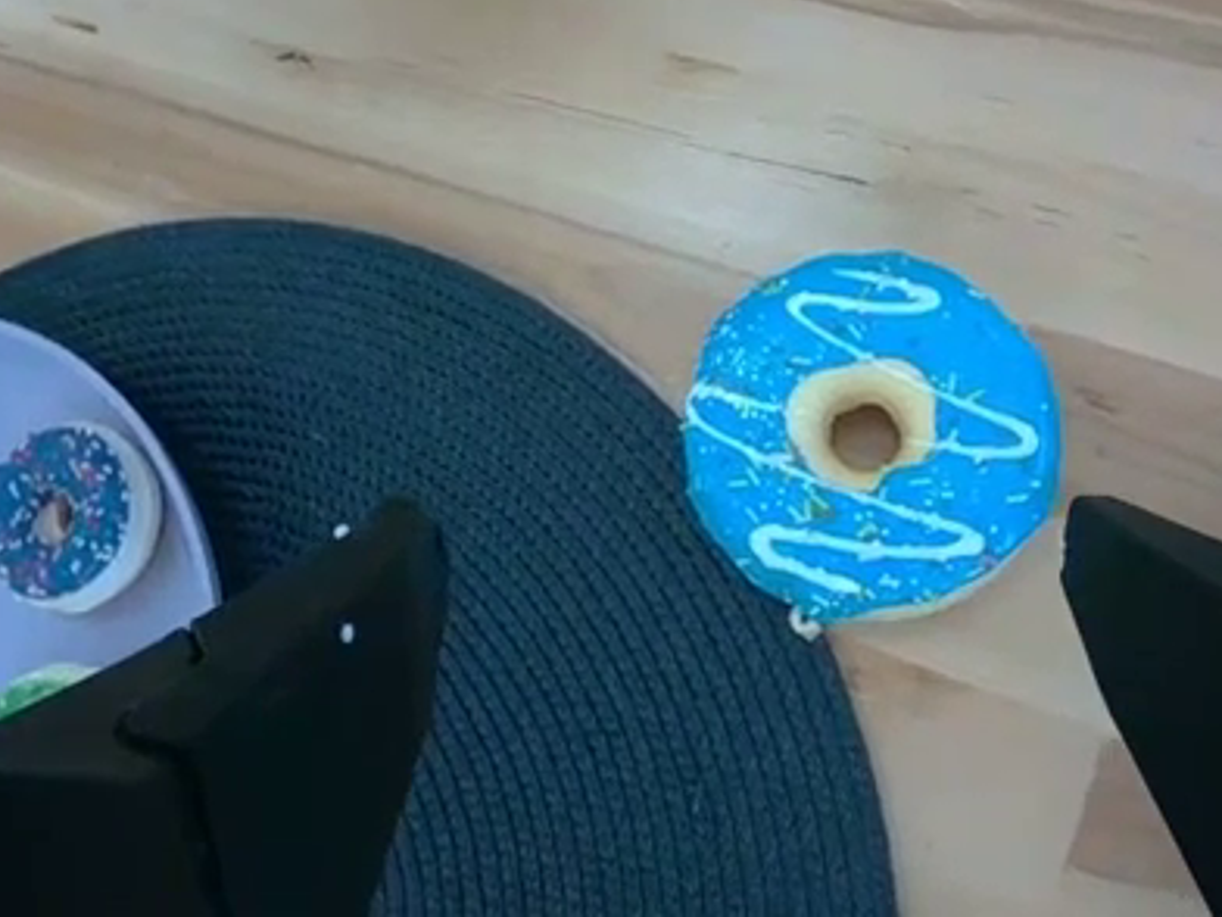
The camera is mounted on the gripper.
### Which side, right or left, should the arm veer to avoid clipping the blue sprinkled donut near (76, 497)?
Right.

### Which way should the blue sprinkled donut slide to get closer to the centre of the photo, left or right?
Right.

